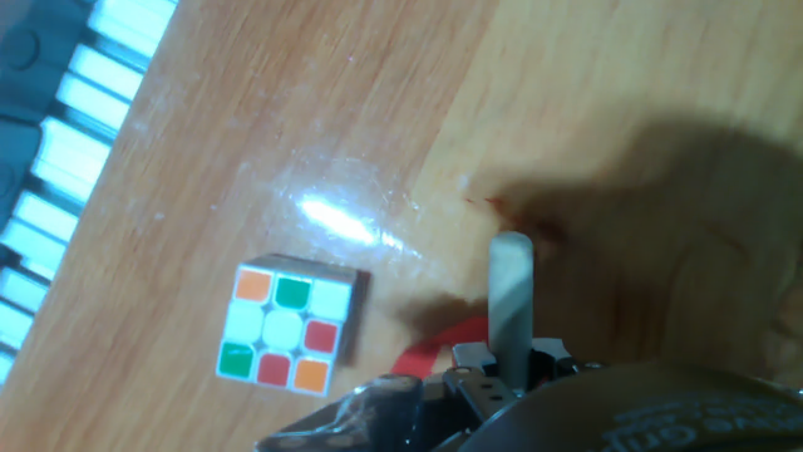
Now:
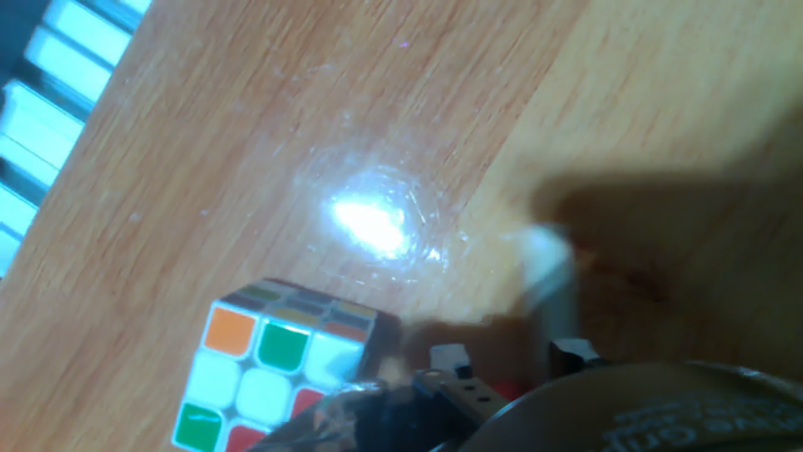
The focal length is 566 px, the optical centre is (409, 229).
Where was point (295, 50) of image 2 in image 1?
[273, 77]
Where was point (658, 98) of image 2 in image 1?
[546, 91]
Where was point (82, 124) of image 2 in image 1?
[109, 147]
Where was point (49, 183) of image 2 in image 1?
[86, 196]
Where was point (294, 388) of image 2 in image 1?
[304, 321]
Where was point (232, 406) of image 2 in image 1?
[260, 340]
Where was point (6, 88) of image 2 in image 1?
[43, 124]
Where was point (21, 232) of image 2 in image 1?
[66, 239]
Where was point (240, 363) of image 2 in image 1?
[263, 307]
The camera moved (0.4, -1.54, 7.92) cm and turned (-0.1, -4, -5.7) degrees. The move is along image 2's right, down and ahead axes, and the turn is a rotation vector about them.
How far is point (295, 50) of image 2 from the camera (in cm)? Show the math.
Same point in image 1: (273, 77)
Lens distortion: small
Corrected for the turn = (273, 77) rotated by (0.1, 4, 5.7) degrees = (330, 67)
Parallax in x = 330 - 295 = 35 px
Pixels from centre = 330 - 409 = -79 px
Depth = (focal length * move right - pixels from centre * move ahead) / parallax = (566 * 0.4 - (-79) * 7.92) / 35 = (226.4 - (-625.68)) / 35 = 852.08 / 35 = 24.3 cm
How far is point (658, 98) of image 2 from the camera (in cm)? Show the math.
Same point in image 1: (546, 91)
Lens distortion: small
Corrected for the turn = (546, 91) rotated by (0.1, 4, 5.7) degrees = (602, 104)
Parallax in x = 602 - 658 = -56 px
Pixels from centre = 602 - 409 = 193 px
Depth = (focal length * move right - pixels from centre * move ahead) / parallax = (566 * 0.4 - 193 * 7.92) / (-56) = (226.4 - 1528.56) / (-56) = -1302.16 / (-56) = 23.3 cm
